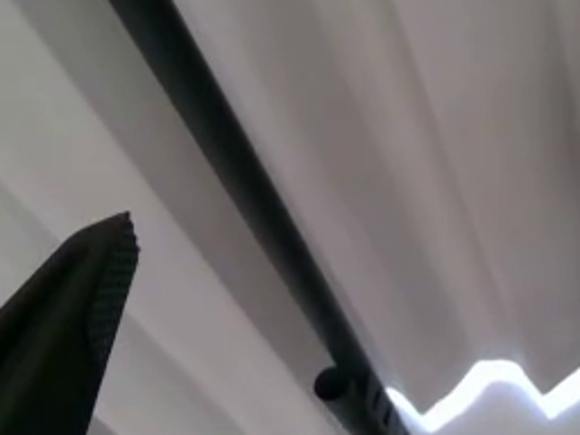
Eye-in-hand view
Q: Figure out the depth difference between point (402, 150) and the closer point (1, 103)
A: Point (402, 150) is farther by 5.7 inches.
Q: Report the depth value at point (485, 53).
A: Depth: 31.3 inches.
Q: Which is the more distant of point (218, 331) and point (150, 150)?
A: Point (218, 331) is the farther one.
